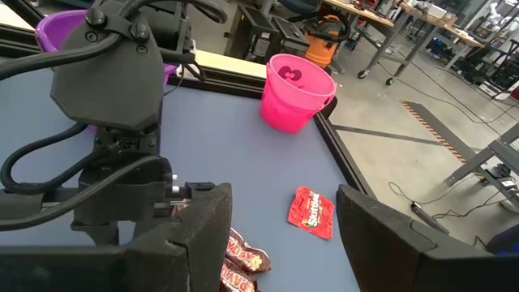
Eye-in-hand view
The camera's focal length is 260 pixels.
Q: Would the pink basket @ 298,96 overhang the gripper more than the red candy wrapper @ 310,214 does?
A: yes
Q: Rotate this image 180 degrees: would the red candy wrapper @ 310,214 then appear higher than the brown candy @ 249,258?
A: no
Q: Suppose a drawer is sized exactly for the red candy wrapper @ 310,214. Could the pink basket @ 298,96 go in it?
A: no
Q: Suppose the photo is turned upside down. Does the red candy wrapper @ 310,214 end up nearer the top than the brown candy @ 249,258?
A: no
